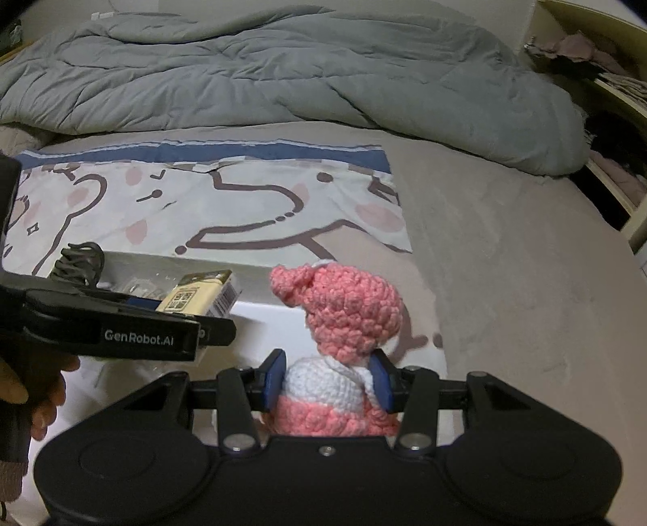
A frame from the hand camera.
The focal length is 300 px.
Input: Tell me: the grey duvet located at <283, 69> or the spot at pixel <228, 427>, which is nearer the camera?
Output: That would be the spot at pixel <228, 427>.
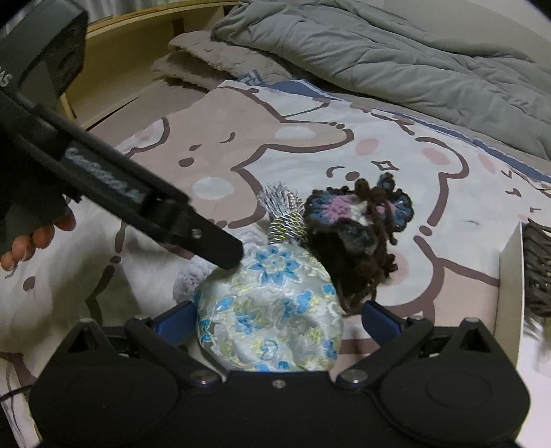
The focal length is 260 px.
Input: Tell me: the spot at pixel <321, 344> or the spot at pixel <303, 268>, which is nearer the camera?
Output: That would be the spot at pixel <321, 344>.
